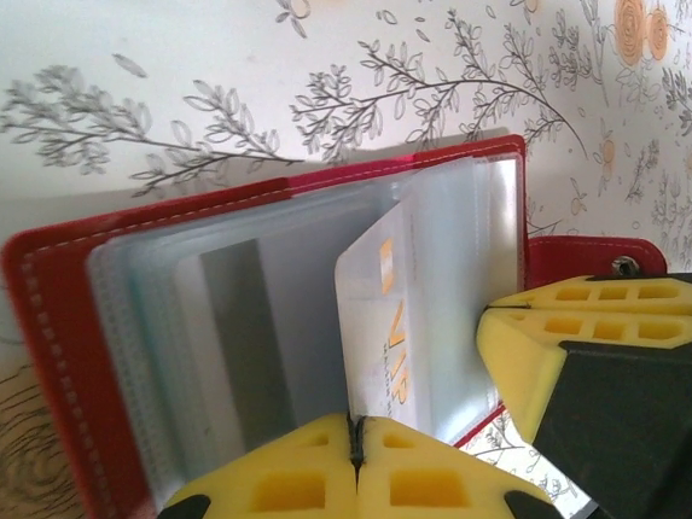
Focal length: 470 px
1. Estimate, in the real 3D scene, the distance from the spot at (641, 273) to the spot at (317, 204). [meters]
Approximately 0.121 m.
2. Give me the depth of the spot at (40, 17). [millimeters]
Approximately 80 mm.
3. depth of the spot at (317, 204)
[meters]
Approximately 0.110 m.
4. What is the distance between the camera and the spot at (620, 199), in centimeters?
Approximately 24.7 cm.
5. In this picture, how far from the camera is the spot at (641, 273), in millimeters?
Approximately 161 mm.
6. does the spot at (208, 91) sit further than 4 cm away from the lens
Yes.
